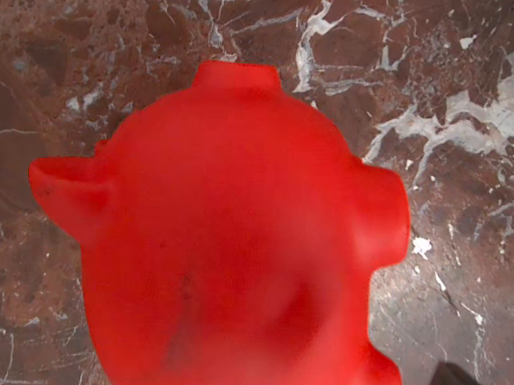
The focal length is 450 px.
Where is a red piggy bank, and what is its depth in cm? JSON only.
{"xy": [227, 215], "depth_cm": 11.7}
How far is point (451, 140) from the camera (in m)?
0.22
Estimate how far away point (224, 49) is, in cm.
21.3
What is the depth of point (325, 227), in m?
0.12
